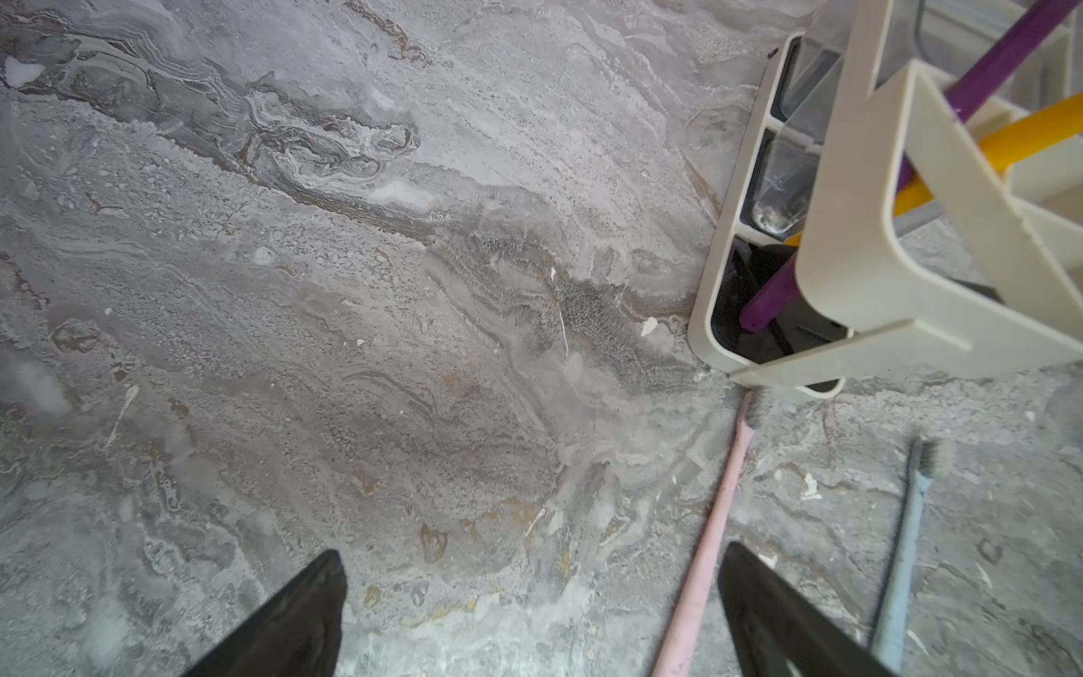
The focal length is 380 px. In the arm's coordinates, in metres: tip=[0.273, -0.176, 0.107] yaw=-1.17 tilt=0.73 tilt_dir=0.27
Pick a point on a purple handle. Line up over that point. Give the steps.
Purple handle: pixel (968, 97)
Going straight down, the gripper lands at: (510, 507)
Gap right in the image ≈ 0.135 m
Gap up in the image ≈ 0.124 m
Image right, in the arm's axes = (cos(yaw), sin(yaw)) = (cos(-1.17), sin(-1.17)) = (0.390, -0.921)
Image up, in the arm's axes = (-sin(yaw), cos(yaw)) = (0.921, 0.390)
Move = gap right * image right + gap up * image up = 0.135 * (0.390, -0.921) + 0.124 * (0.921, 0.390) = (0.167, -0.076) m
New position = tip + move = (0.273, -0.176) + (0.167, -0.076) = (0.440, -0.252) m
Length of the move = sqrt(0.167^2 + (-0.076)^2) = 0.183 m
Lined up to begin with (within 0.02 m)? 0.183 >= 0.02, so no
